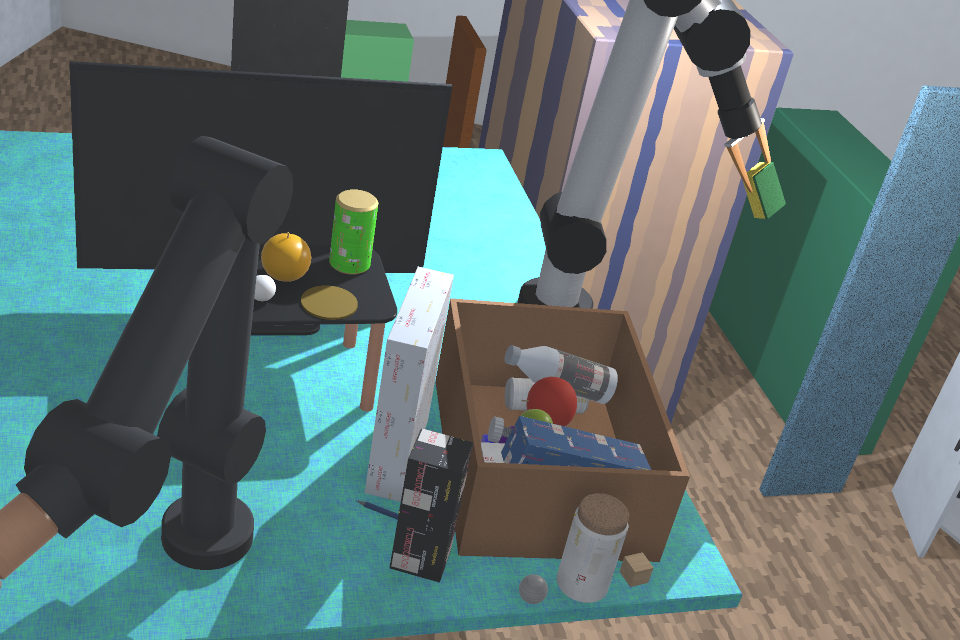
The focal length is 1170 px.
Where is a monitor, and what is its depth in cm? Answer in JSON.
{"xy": [263, 120], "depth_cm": 185.5}
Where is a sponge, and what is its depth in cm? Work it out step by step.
Position in the image: (764, 190)
Edge pixels: (756, 165), (771, 215)
Apparent size = √((771 − 756)² + (215 − 165)²) = 52 px
True size ≈ 9.4 cm
Distance from the camera = focal length × true size / apparent size = 1170 × 9.4 / 52 = 211.5 cm
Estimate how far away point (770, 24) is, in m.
4.582
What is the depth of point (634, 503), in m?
1.632
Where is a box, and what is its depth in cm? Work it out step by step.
Position in the image: (407, 380)
Edge pixels: (386, 497), (427, 269)
Apparent size = √((427 − 386)² + (497 − 269)²) = 232 px
True size ≈ 34.0 cm
Distance from the camera = focal length × true size / apparent size = 1170 × 34.0 / 232 = 171.5 cm
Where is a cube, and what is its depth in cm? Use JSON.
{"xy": [636, 569], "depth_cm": 164.5}
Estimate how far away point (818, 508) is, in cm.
331.3
